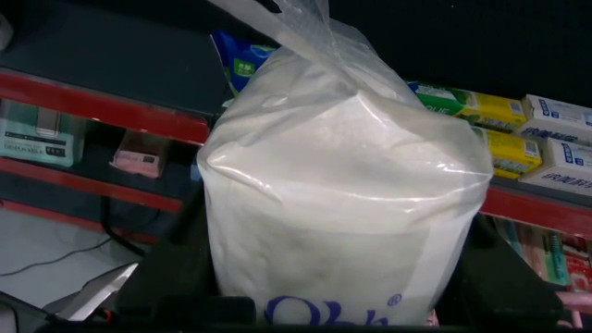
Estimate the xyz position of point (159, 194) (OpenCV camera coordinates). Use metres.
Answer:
(-0.335, 0.072, 0.781)

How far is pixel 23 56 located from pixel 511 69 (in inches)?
28.68

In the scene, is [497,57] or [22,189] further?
[22,189]

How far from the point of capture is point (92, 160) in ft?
2.62

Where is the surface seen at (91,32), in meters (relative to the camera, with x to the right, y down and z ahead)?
(-0.291, -0.195, 0.444)

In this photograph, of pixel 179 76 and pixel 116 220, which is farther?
pixel 116 220

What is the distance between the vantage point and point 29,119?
758 mm

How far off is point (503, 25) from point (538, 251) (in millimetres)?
571

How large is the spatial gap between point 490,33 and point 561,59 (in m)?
0.12

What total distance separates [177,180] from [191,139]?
1.362 ft

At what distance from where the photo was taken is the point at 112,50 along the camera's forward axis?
1.424 ft

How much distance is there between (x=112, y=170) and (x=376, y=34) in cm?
71.1

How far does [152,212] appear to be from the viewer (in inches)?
46.22

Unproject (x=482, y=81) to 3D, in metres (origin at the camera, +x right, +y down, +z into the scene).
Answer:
(0.305, -0.135, 0.482)

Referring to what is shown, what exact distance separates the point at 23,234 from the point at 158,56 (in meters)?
1.27

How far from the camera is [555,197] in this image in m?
0.39

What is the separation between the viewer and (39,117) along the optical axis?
0.76 m

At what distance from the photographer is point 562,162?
0.35m

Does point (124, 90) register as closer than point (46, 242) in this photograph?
Yes

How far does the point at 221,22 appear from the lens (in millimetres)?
474

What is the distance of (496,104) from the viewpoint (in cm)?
39.0
